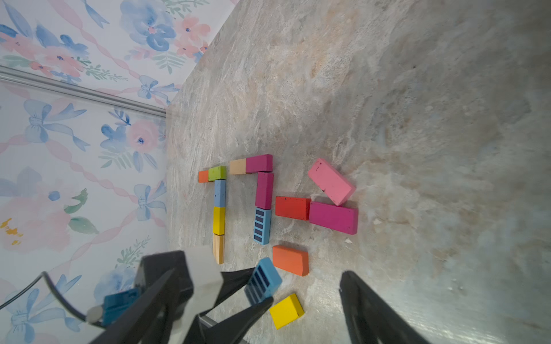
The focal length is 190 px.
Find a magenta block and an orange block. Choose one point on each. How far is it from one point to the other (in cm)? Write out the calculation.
Magenta block: at (331, 216), depth: about 25.3 cm
Orange block: at (289, 259), depth: about 29.9 cm
Difference across the image: about 8.7 cm
Depth difference = 29.9 - 25.3 = 4.6 cm
Straight-line distance = sqrt(difference across the image^2 + depth difference^2) = sqrt(8.7^2 + 4.6^2) = 9.8 cm
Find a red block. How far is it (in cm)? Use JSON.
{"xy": [291, 207], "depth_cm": 30.2}
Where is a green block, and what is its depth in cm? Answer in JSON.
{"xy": [217, 172], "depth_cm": 47.6}
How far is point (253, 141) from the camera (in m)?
0.41
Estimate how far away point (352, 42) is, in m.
0.26
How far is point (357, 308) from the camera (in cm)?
8.0
